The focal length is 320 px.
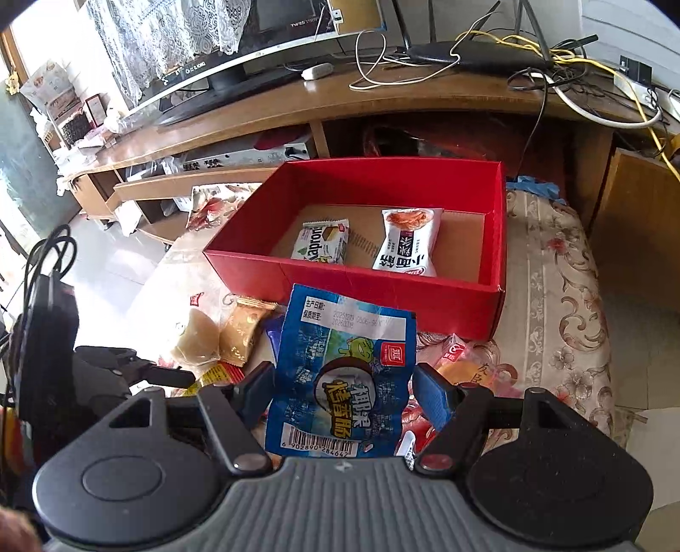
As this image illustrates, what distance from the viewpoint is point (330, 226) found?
0.368 m

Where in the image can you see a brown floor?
(630,339)

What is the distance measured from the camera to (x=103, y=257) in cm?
130.9

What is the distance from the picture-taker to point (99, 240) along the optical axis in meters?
1.446

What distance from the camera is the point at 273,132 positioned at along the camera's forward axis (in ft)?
1.615

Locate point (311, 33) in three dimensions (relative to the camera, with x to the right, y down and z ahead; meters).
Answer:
(-0.059, -0.488, 0.439)

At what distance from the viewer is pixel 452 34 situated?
462mm

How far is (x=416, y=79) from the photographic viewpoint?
13.90 inches

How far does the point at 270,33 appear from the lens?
1.489ft

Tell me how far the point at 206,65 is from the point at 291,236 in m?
0.547

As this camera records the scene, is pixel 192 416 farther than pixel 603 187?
No

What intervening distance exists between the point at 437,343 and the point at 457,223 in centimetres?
15.6

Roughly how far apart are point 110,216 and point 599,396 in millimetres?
1614

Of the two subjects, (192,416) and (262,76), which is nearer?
(192,416)

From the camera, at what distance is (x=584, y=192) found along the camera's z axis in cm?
37.9

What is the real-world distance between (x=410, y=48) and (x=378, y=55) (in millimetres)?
167

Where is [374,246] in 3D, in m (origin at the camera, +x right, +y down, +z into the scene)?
(0.035, -0.055, 0.350)

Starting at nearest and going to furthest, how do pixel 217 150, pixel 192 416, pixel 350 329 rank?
pixel 192 416 < pixel 350 329 < pixel 217 150

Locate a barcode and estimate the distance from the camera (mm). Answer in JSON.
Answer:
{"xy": [318, 441], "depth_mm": 131}
